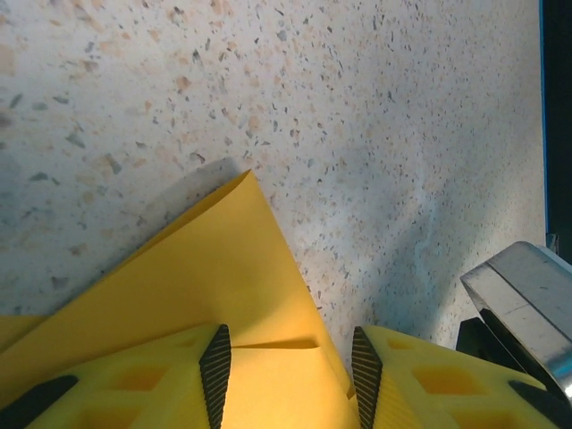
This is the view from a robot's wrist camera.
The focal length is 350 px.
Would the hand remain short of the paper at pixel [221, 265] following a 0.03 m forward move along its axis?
No.

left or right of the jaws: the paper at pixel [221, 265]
Relative to my fingers, the paper at pixel [221, 265] is on my left.

